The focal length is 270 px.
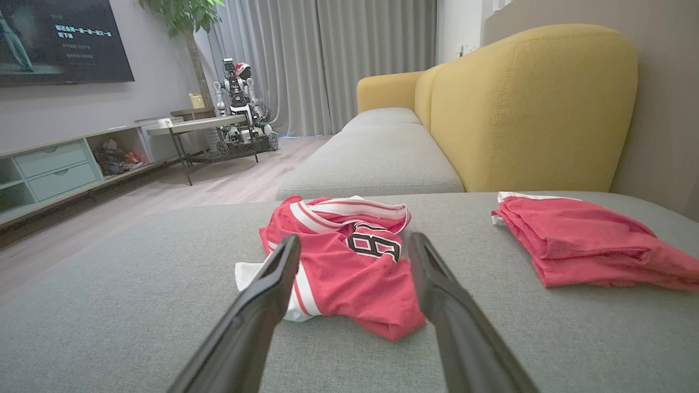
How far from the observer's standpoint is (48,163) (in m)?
1.660

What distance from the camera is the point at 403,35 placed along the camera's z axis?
338.0cm

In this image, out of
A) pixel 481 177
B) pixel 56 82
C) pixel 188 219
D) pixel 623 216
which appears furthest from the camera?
pixel 56 82

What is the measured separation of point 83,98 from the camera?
2.135 meters

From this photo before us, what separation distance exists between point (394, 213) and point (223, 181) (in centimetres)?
221.5

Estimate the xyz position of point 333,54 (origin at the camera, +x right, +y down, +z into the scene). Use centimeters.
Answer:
(-22.4, -219.9, 359.5)

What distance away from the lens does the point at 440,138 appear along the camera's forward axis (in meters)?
1.213

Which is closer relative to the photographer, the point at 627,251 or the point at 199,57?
the point at 627,251

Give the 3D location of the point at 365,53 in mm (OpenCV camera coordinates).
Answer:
(198, -2177, 3534)

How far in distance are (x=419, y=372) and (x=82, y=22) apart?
3377mm

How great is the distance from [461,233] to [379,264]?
17.7cm

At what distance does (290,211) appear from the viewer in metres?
0.326

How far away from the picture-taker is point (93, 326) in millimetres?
310

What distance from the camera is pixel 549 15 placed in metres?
0.899

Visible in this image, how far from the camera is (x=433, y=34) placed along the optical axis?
10.882 feet

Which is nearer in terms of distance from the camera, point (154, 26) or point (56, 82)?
point (56, 82)

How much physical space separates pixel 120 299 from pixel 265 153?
301.9 centimetres

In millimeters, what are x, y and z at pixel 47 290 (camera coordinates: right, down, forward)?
(-453, 108, 381)

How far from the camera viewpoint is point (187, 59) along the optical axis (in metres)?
3.273

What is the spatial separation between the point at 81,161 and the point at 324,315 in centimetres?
252.3

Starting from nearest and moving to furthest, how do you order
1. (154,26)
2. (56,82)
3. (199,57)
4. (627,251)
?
(627,251), (56,82), (154,26), (199,57)

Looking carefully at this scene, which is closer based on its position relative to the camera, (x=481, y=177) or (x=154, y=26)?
(x=481, y=177)

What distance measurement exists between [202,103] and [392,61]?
7.959 feet
